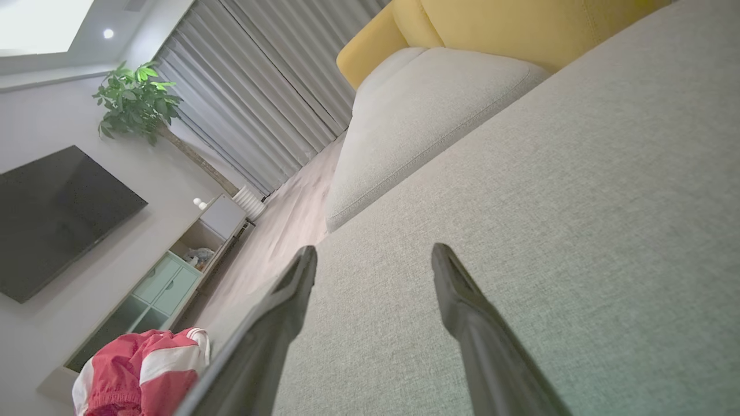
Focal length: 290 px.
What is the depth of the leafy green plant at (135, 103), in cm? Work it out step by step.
True size ≈ 70.9 cm
Opposite edges: (131, 135), (142, 64)
Apparent size = √((142 - 131)² + (135 - 64)²) = 72 px
Depth = focal length × true size / apparent size = 290 × 70.9 / 72 = 285.6 cm
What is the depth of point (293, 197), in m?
2.84
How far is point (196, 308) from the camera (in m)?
2.37
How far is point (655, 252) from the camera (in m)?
0.14
